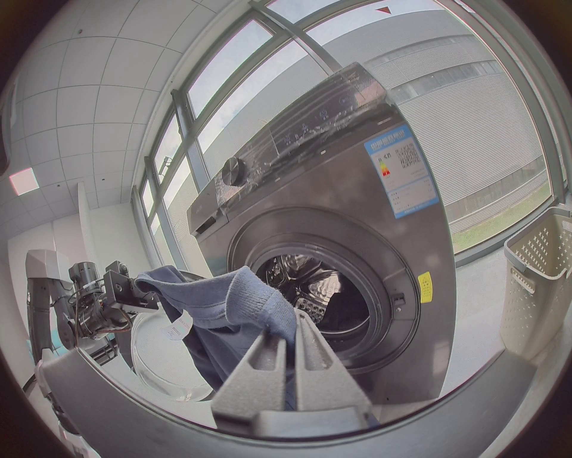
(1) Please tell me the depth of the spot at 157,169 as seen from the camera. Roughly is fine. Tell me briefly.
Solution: Its depth is about 213 cm.
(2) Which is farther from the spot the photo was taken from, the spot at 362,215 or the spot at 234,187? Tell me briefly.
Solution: The spot at 234,187 sits farther back.
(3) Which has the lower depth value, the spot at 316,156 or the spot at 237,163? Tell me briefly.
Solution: The spot at 316,156.
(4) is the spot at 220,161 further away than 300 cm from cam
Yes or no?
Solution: No
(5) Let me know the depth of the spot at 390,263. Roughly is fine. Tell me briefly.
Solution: That's 20 cm.
